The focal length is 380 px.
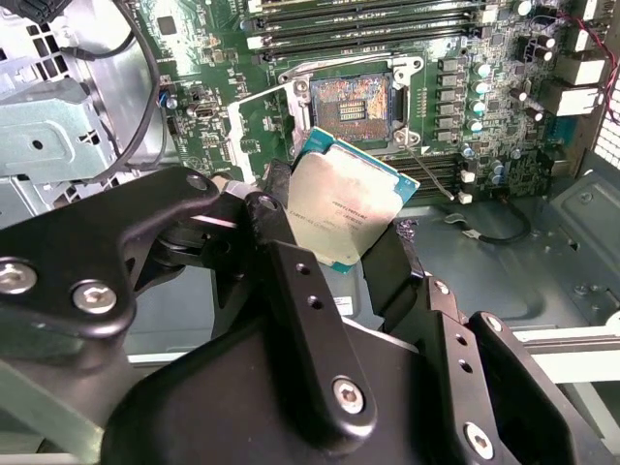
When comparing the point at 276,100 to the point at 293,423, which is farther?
the point at 276,100

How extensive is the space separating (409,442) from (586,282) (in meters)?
0.227

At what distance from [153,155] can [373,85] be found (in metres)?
0.192

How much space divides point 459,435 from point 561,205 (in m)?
0.258

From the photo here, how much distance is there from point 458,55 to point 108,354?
0.929 feet

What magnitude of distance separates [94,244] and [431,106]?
269 mm

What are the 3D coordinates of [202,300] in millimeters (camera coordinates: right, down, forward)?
(-74, 49, 268)

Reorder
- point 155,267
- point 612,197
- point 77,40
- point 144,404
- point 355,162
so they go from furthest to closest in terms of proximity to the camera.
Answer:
point 77,40
point 612,197
point 355,162
point 155,267
point 144,404

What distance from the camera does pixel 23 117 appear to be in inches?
8.39

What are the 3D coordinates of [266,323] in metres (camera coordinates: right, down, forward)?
(-0.008, 0.019, 0.077)

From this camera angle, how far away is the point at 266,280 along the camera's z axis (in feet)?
0.283

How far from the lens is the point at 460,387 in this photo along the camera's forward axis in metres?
0.076

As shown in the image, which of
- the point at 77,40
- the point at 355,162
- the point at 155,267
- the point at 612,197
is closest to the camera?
the point at 155,267

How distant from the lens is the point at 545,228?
28.0cm

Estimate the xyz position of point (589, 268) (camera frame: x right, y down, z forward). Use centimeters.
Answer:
(17.4, 2.4, 23.4)

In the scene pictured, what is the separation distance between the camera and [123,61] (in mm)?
282

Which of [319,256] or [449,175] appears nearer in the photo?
[319,256]

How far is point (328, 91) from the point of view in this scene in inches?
10.94

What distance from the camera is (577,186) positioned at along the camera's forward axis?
0.866 feet

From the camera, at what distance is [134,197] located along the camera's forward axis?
0.288 ft

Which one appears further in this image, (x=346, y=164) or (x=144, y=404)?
(x=346, y=164)

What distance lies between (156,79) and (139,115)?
0.051 metres

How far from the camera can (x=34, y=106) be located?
0.687 feet
